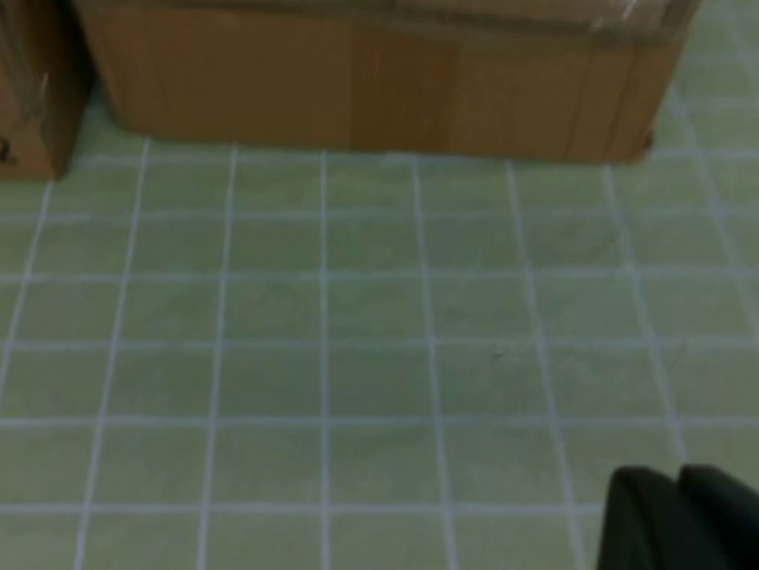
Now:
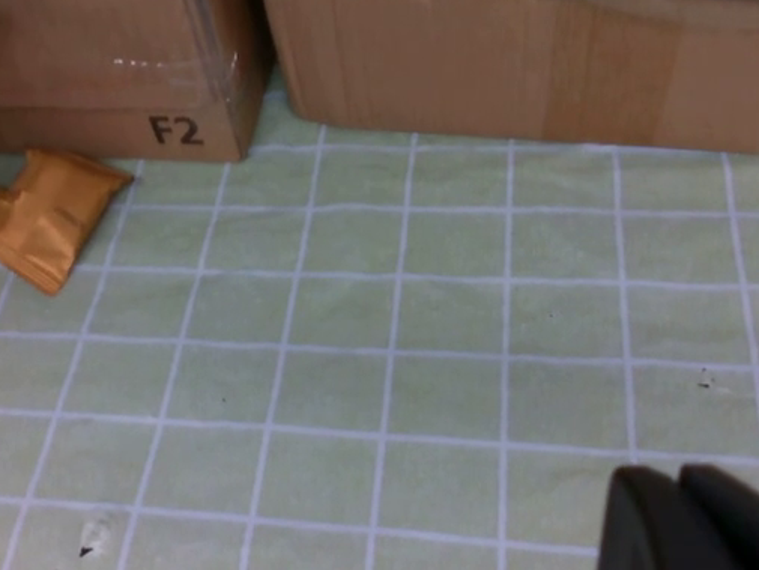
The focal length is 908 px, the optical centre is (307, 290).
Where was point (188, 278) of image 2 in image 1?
[14, 285]
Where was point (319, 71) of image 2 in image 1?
[141, 85]
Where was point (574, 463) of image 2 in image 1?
[387, 432]
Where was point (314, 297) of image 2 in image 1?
[144, 297]
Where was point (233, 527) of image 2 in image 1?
[68, 516]
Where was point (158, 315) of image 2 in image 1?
out of view
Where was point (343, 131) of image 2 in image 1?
[167, 144]
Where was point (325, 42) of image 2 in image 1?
[146, 57]
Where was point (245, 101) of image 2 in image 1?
[69, 114]
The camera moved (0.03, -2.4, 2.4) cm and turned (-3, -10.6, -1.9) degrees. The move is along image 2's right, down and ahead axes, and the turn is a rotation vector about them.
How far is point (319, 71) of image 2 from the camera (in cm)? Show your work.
In image 1: (141, 85)
Lens distortion: small
With the camera's turn undone = (141, 85) rotated by (3, 10.6, 1.9) degrees = (317, 35)
Parallax in y = 35 - 71 = -36 px
Pixels from centre = 35 - 290 = -255 px
Depth = (focal length * move down - pixels from centre * move ahead) / parallax = (908 * (-2.4) - (-255) * 2.4) / (-36) = (-2179.2 - (-612)) / (-36) = -1567.2 / (-36) = 43.5 cm
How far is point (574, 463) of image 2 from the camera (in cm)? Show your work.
In image 1: (387, 432)
Lens distortion: small
With the camera's turn undone = (387, 432) rotated by (3, 10.6, 1.9) degrees = (556, 393)
Parallax in y = 393 - 463 = -70 px
Pixels from centre = 393 - 290 = 103 px
Depth = (focal length * move down - pixels from centre * move ahead) / parallax = (908 * (-2.4) - 103 * 2.4) / (-70) = (-2179.2 - 247.2) / (-70) = -2426.4 / (-70) = 34.7 cm
